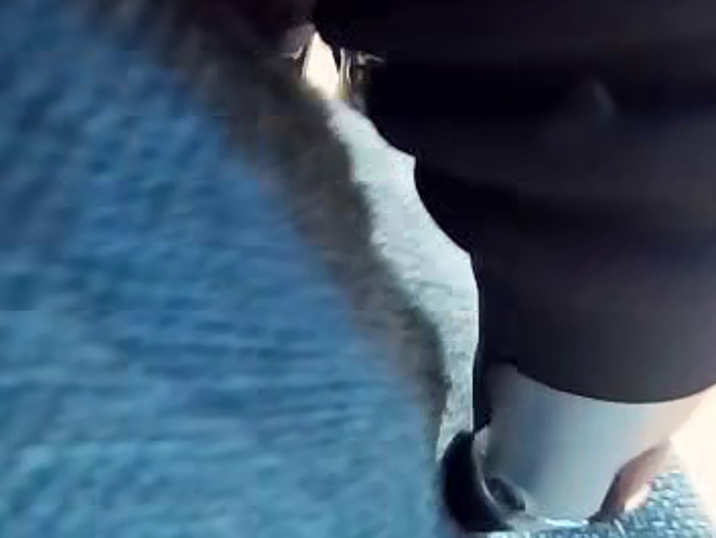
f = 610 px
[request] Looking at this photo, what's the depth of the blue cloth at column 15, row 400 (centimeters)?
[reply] About 8.3 centimetres
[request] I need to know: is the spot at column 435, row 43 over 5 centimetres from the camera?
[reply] Yes
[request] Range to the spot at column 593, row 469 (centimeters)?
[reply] About 9.0 centimetres
